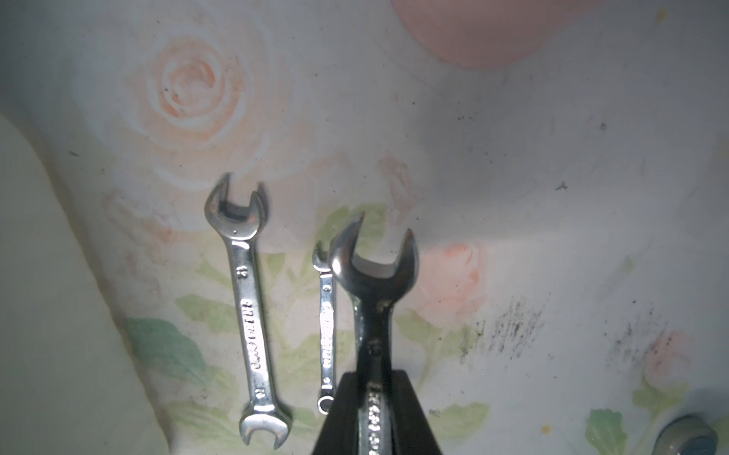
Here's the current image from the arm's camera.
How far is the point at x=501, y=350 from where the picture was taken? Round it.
6in
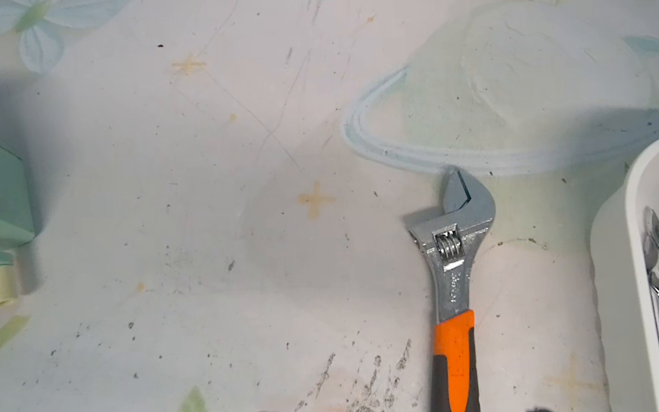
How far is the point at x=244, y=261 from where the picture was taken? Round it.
11in
